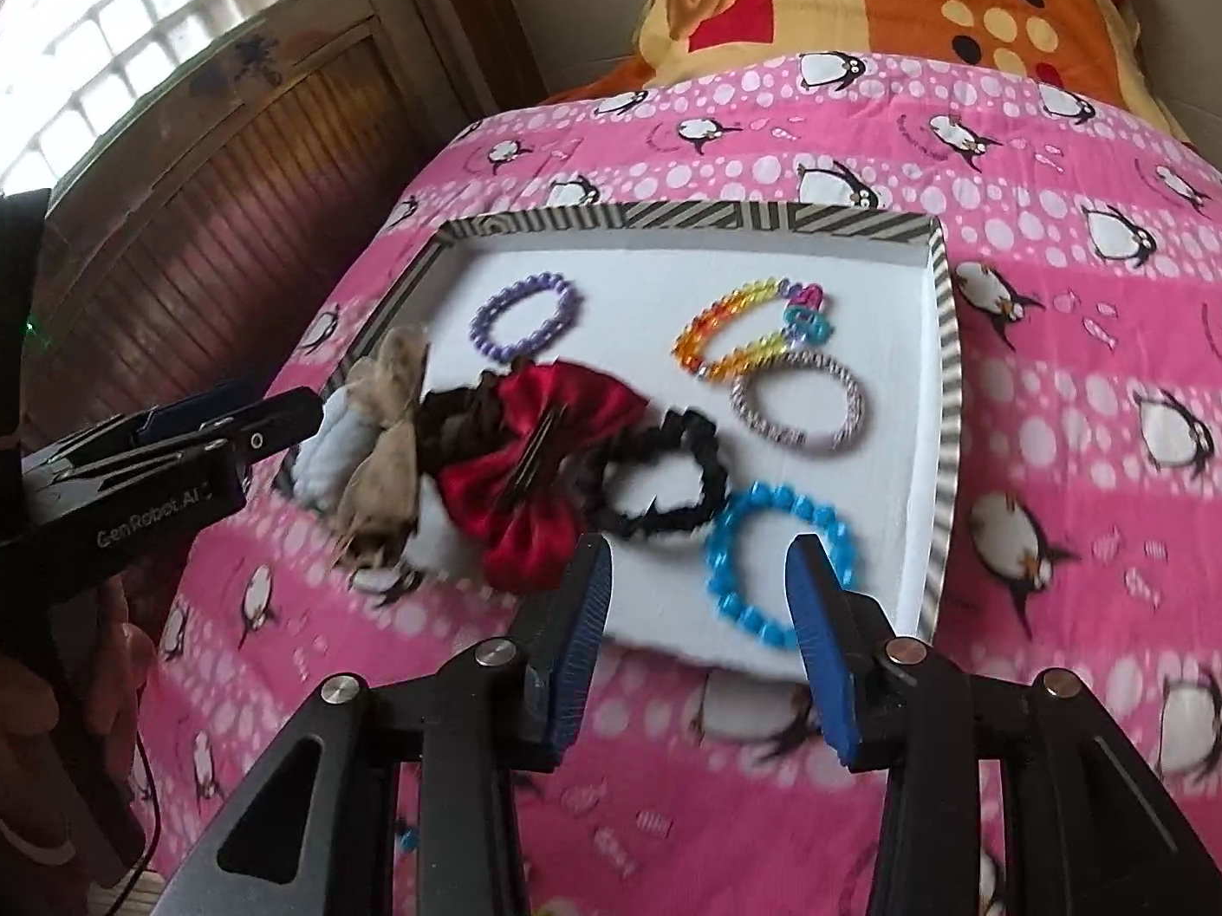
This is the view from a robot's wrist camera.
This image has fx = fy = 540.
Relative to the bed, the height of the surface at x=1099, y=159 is 0.025 meters.
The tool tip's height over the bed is 0.074 meters.
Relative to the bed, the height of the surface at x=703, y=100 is 0.023 meters.
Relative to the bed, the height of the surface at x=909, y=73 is 0.047 meters.
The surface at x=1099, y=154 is 0.027 meters above the bed.
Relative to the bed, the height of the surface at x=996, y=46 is 0.060 meters.
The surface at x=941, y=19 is 0.074 meters above the bed.
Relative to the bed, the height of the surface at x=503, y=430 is 0.016 meters.
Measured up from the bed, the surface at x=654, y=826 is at 0.000 meters.
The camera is 0.200 meters above the bed.
